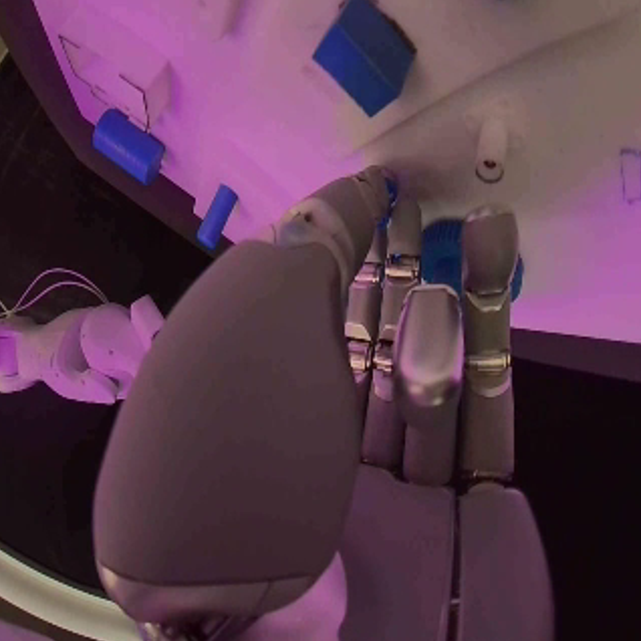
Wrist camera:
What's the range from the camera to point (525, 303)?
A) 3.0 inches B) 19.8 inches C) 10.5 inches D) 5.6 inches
D
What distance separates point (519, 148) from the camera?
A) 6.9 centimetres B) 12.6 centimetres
A
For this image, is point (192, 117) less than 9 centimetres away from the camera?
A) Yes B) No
B
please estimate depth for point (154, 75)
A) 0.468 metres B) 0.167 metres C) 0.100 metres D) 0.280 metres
C
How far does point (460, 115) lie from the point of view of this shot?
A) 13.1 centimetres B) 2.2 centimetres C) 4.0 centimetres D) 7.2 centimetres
D
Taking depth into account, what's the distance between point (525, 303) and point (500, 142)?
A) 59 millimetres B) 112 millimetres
B
